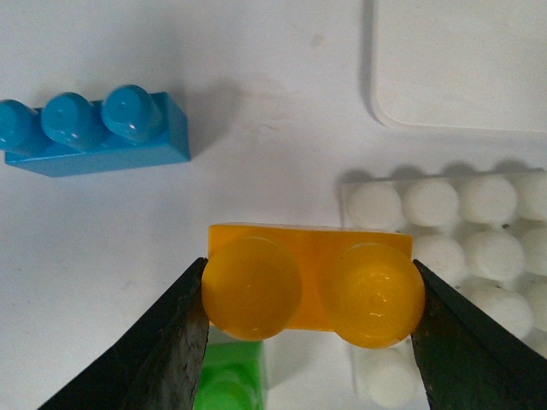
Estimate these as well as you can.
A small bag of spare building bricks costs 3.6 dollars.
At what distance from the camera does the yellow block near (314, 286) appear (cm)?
around 9.9 cm

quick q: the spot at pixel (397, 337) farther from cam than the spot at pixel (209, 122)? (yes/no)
no

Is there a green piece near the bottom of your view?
Yes, a green piece with a round stud is partly visible near the bottom.

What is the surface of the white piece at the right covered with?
It is covered with rows of round, raised studs.

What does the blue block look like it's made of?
Shiny plastic

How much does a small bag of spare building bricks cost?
A small bag of spare building bricks costs 3.6 dollars.

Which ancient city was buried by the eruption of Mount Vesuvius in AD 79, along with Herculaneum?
Pompeii

